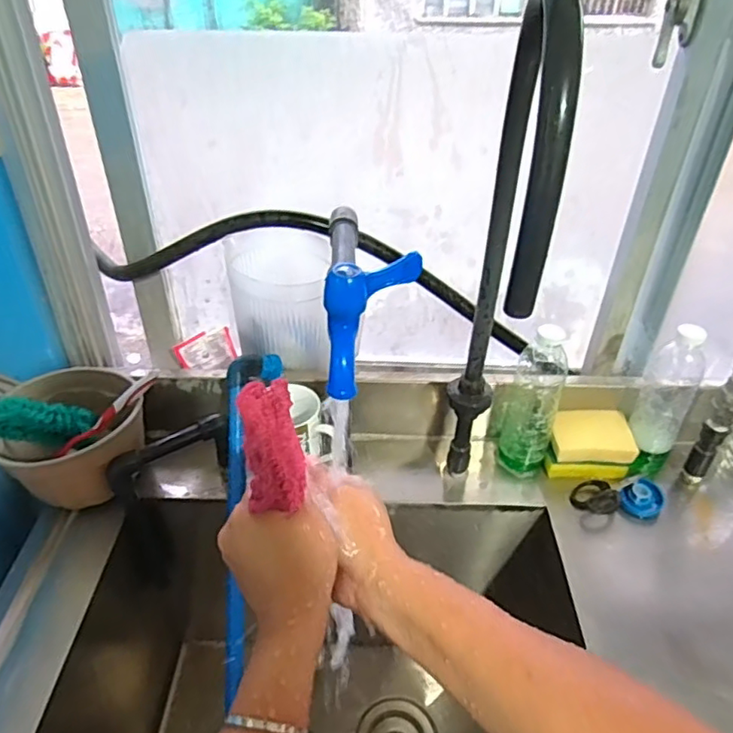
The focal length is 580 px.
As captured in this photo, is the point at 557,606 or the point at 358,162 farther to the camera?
the point at 358,162

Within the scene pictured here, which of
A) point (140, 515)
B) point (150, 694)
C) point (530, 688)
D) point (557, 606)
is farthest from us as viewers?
point (150, 694)

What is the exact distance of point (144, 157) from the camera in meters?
0.74

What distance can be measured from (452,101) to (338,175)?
164 millimetres

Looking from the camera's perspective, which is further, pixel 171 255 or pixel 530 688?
pixel 171 255

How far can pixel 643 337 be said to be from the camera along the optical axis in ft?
2.72

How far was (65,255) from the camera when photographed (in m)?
0.77

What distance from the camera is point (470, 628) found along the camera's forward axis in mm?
353

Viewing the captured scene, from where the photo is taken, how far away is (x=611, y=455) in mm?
741

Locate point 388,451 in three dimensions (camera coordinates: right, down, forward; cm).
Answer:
(3.1, 11.7, 80.3)

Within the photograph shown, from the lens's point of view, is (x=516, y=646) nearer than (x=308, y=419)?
Yes

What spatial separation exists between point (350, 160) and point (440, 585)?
1.760ft

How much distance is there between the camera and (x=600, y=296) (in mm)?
823

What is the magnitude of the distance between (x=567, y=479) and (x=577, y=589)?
0.526 feet

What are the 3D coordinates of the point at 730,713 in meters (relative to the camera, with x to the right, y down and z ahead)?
(0.348, 0.331, 0.558)

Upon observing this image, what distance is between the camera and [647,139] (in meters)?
0.70

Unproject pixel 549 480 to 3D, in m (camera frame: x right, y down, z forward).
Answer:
(0.242, 0.150, 0.771)

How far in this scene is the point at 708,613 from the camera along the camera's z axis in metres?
0.63

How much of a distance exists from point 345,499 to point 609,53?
57.6cm

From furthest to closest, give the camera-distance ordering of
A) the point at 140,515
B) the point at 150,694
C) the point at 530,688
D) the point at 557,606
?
the point at 150,694, the point at 140,515, the point at 557,606, the point at 530,688

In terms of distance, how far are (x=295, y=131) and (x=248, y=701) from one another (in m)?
0.61

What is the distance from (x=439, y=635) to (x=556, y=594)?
13.85 inches

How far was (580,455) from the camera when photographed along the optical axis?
2.452ft
